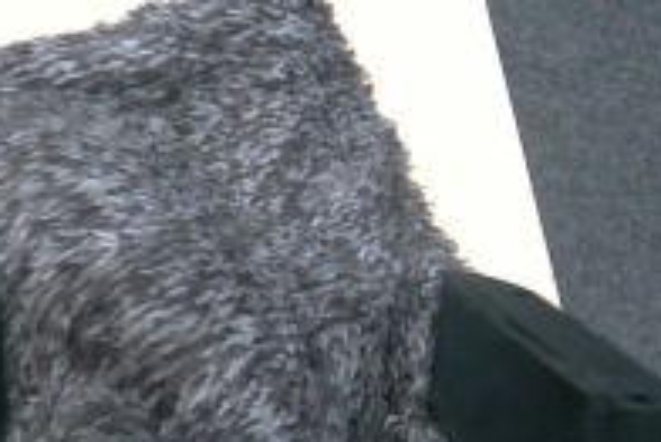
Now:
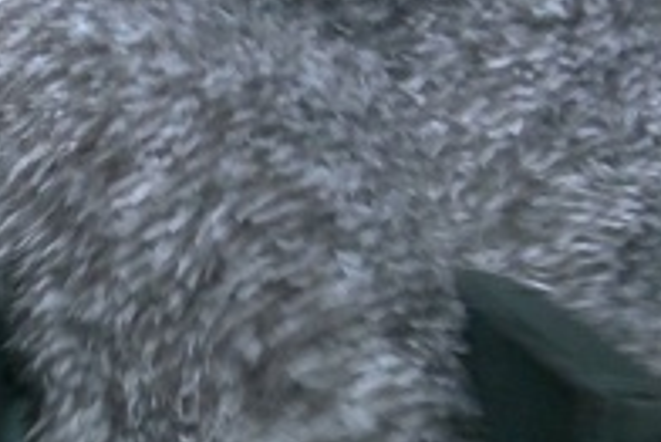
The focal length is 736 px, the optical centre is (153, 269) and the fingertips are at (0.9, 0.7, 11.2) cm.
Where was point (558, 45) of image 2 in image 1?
[285, 98]
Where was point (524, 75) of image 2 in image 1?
[270, 121]
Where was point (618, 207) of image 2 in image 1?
[358, 184]
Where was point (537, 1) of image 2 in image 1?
[265, 71]
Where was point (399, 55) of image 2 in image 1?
[180, 118]
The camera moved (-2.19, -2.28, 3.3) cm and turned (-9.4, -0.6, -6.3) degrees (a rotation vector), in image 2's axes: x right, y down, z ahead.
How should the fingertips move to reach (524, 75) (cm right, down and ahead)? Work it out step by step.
Same point in image 1: (270, 121)
Lens distortion: small
With the camera's turn undone = (270, 121) rotated by (9.4, 0.6, 6.3) degrees = (307, 5)
Disparity in x = 307 - 524 = -217 px
Pixels from centre = 307 - 153 = 154 px
Depth = (focal length · move right - pixels from centre · move ahead) / disparity = (736 · (-2.19) - 154 · 3.3) / (-217) = (-1611.84 - 508.2) / (-217) = -2120.04 / (-217) = 9.8 cm
Right of the camera = (x - centre x) · depth / focal length = (524 - 153) · 9.8 / 736 = 4.9 cm
Down from the camera = (y - centre y) · depth / focal length = (75 - 269) · 9.8 / 736 = -2.6 cm
Offset = (right, down, depth) - fingertips = (4.9, -2.6, 9.8) - (0.9, 0.7, 11.2) = (4.0, -3.3, -1.4) cm
Would the fingertips close on that exact spot? no
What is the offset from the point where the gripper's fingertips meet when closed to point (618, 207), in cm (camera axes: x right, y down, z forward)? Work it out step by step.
Same point in image 1: (358, 184)
Lens distortion: small
With the camera's turn undone = (358, 184) rotated by (9.4, 0.6, 6.3) degrees = (388, 83)
Disparity in x = 388 - 618 = -230 px
Pixels from centre = 388 - 153 = 235 px
Depth = (focal length · move right - pixels from centre · move ahead) / disparity = (736 · (-2.19) - 235 · 3.3) / (-230) = (-1611.84 - 775.5) / (-230) = -2387.34 / (-230) = 10.4 cm
Right of the camera = (x - centre x) · depth / focal length = (618 - 153) · 10.4 / 736 = 6.6 cm
Down from the camera = (y - centre y) · depth / focal length = (207 - 269) · 10.4 / 736 = -0.9 cm
Offset = (right, down, depth) - fingertips = (6.6, -0.9, 10.4) - (0.9, 0.7, 11.2) = (5.7, -1.6, -0.8) cm
Would the fingertips close on that exact spot? no
